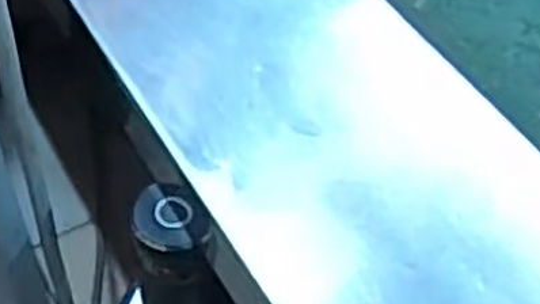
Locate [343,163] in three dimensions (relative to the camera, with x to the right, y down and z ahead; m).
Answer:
(0.053, 0.009, 0.675)

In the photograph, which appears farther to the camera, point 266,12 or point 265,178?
point 266,12

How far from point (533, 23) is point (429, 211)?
25.0 cm

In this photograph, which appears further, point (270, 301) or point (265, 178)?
point (265, 178)

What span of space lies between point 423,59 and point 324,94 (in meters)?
0.084

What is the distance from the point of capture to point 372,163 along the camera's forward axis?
672 mm

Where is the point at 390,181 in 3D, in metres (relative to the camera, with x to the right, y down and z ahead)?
(0.085, 0.021, 0.664)

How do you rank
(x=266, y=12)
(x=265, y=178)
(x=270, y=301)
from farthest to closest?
(x=266, y=12), (x=265, y=178), (x=270, y=301)

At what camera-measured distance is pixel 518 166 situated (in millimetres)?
666

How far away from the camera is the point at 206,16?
30.49 inches

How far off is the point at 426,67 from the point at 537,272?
190 millimetres

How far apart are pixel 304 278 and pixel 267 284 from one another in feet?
0.082

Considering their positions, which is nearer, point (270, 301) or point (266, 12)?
point (270, 301)

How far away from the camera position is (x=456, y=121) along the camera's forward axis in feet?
2.281

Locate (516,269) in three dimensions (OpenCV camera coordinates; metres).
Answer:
(0.160, 0.077, 0.618)

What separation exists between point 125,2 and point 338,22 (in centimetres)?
18.3

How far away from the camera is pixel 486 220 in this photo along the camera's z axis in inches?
25.21

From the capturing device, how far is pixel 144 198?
2.345ft

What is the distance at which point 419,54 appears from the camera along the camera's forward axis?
0.735m

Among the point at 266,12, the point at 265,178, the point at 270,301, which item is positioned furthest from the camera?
the point at 266,12

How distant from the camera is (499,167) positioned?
665 millimetres

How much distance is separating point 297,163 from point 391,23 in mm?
157

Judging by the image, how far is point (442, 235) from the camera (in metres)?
0.635
